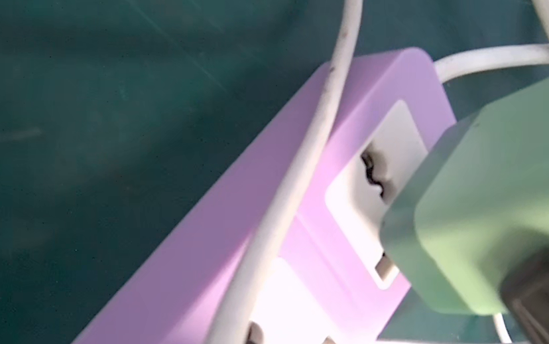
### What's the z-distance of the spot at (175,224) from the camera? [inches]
~4.3 inches

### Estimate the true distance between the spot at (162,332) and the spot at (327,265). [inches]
~1.5 inches

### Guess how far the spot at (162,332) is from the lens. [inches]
~3.3 inches

